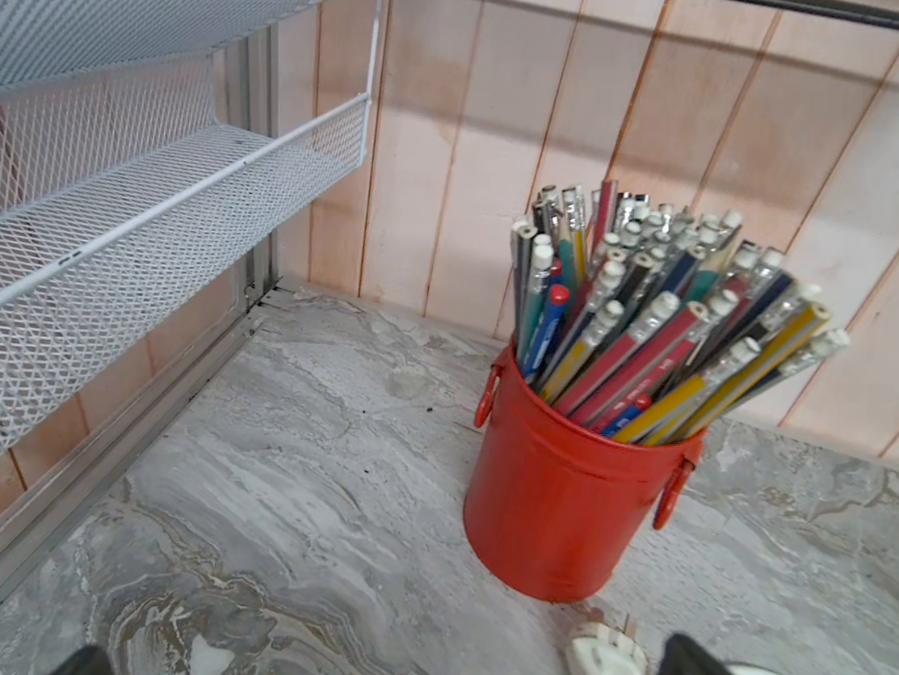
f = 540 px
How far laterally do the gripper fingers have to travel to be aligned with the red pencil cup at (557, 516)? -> 8.0 cm right, more or less.
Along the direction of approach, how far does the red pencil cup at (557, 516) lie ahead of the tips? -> 13.6 cm.
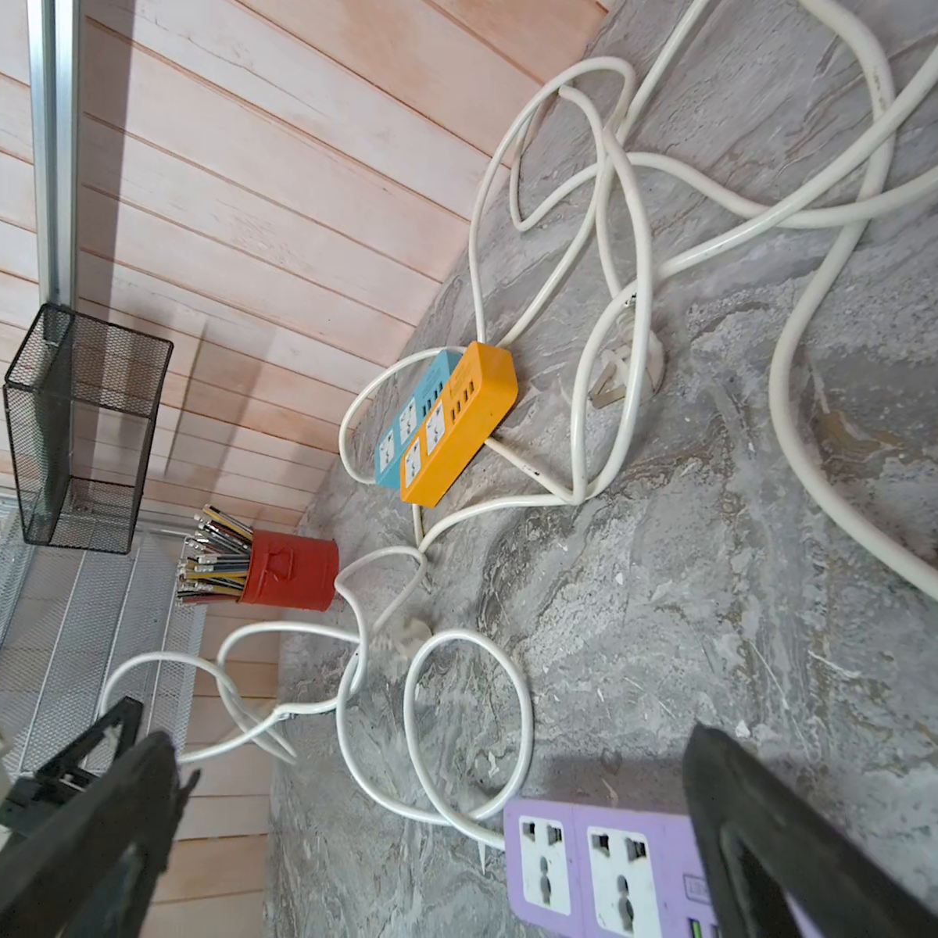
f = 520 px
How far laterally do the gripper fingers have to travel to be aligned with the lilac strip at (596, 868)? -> 6.9 cm right, more or less.
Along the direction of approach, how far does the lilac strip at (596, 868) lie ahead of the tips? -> 7.1 cm.
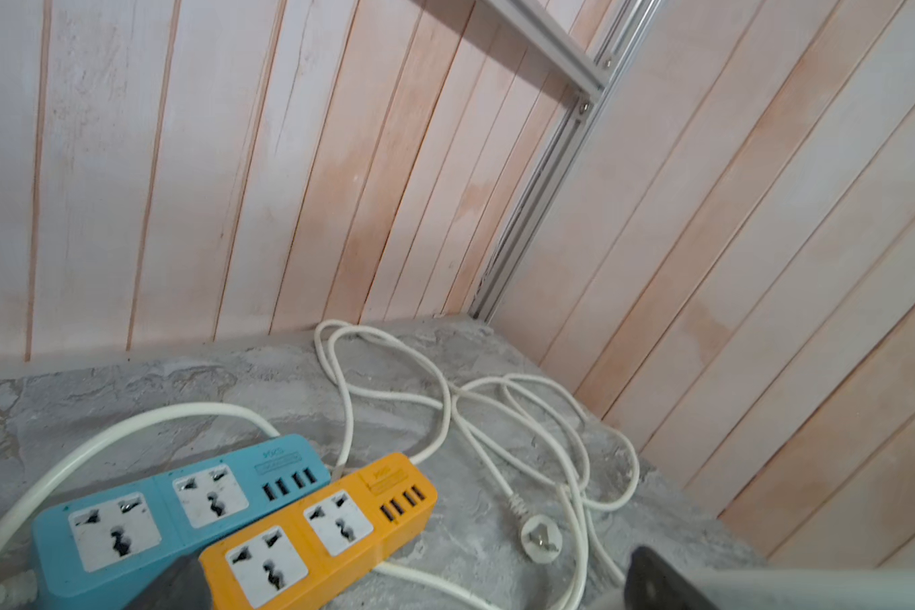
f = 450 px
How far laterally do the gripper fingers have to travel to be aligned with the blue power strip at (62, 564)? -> 16.4 cm left, more or less.
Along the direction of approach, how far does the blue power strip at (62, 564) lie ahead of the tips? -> 7.5 cm.
